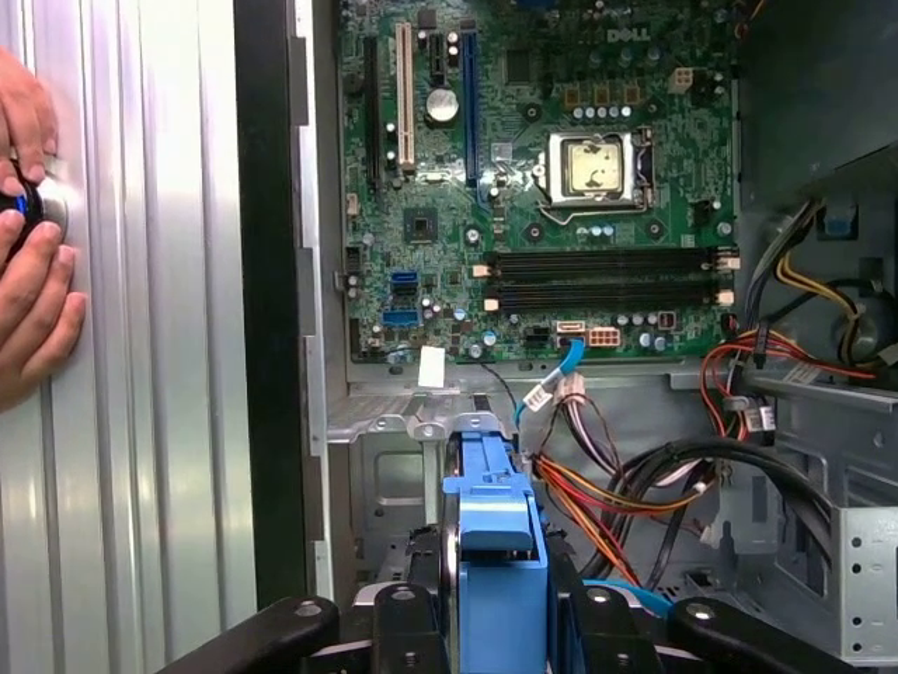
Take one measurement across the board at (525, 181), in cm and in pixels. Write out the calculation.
Actual span: about 24.7 cm
Edges: (344, 181), (733, 181)
Span in the image = 733 - 344 = 389 px
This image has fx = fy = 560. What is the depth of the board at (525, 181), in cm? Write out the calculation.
Depth = focal length * actual span / span in the image = 560 * 24.7 / 389 = 35.6 cm
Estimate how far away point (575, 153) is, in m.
0.346
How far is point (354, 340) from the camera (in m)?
0.354
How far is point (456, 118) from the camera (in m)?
0.350
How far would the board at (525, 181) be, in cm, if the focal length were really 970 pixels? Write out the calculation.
Depth = focal length * actual span / span in the image = 970 * 24.7 / 389 = 61.6 cm
